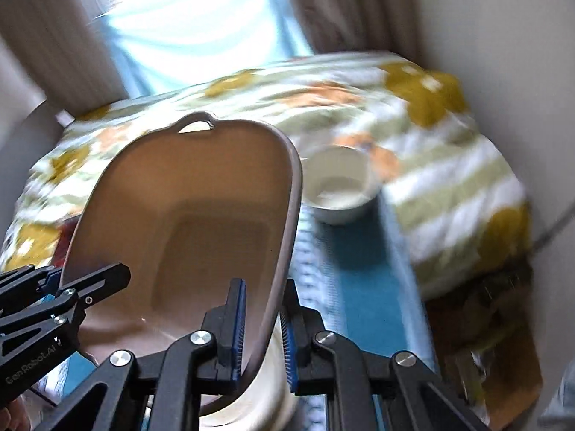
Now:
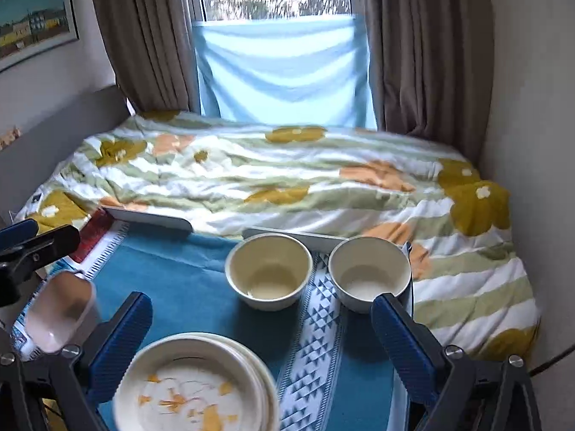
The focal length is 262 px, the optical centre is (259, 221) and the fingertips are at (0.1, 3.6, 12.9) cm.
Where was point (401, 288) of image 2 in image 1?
[374, 191]
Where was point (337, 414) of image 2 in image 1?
[353, 331]
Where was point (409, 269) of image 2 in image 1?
[372, 168]
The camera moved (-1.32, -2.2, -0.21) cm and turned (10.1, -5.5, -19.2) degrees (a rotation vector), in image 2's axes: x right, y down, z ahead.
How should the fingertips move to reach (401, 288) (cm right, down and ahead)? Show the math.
Match in image 1: (374, 191)
Lens distortion: too large to triangulate
Depth ≈ 29.6 cm
Right of the camera ≈ 18.4 cm
Down from the camera ≈ 8.6 cm
Offset = (right, down, depth) - fingertips = (18.4, 8.6, 29.6) - (0.1, 3.6, 12.9) = (18.3, 5.0, 16.7) cm
Between the fingers? no
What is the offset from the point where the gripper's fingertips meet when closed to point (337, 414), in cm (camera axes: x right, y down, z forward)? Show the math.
Match in image 1: (353, 331)
Lens distortion: too large to triangulate
Depth ≈ 23.2 cm
Right of the camera ≈ 8.9 cm
Down from the camera ≈ 22.3 cm
Offset = (right, down, depth) - fingertips = (8.9, 22.3, 23.2) - (0.1, 3.6, 12.9) = (8.8, 18.7, 10.3) cm
Between the fingers? no
